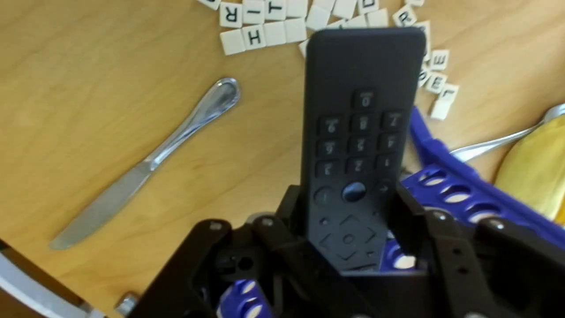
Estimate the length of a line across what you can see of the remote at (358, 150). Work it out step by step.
Actual span: about 4.4 cm
Edge pixels: (302, 148), (403, 152)
Apparent span = sqrt((403 - 302)^2 + (152 - 148)^2) = 101 px
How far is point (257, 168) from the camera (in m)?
0.351
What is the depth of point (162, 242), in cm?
36.5
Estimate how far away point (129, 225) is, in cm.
34.8
